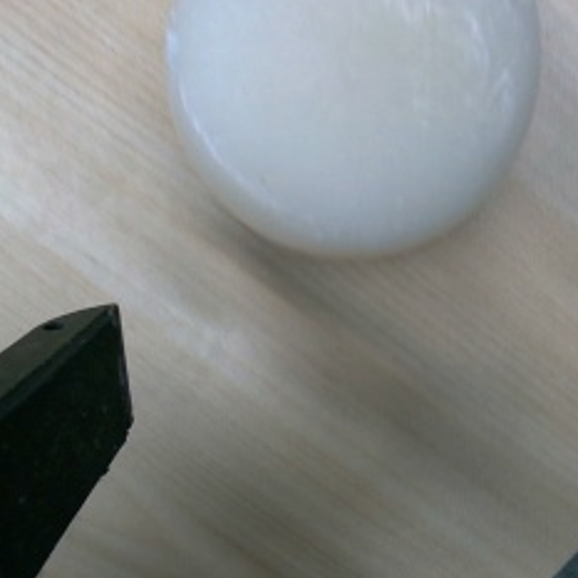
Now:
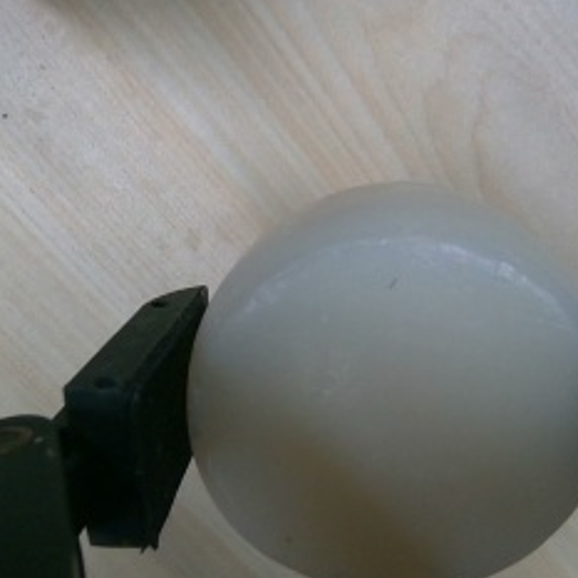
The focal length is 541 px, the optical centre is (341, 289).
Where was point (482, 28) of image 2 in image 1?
out of view
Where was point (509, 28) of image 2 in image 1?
out of view
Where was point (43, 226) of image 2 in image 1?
out of view
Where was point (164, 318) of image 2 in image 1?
on the gripper
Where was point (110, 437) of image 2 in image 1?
on the gripper
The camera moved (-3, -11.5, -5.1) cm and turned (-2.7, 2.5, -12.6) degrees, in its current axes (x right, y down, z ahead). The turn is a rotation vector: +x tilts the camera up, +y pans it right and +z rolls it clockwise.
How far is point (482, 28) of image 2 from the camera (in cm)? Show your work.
Same point in image 1: out of view, so can't triangulate
Estimated depth ≈ 13.7 cm
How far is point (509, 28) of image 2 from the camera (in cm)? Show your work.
Same point in image 1: out of view, so can't triangulate
Estimated depth ≈ 13.7 cm
